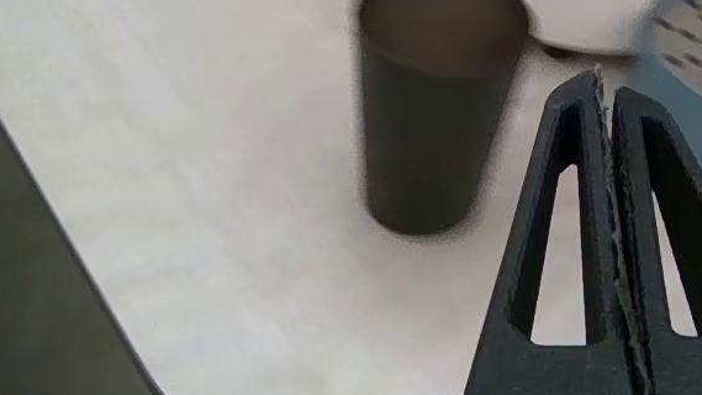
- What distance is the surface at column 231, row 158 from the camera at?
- around 43.2 cm
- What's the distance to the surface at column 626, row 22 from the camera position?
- around 45.9 cm
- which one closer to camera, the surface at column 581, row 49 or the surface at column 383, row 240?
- the surface at column 383, row 240
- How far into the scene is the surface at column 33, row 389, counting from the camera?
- around 123.0 cm
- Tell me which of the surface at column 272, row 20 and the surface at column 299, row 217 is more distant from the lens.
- the surface at column 272, row 20
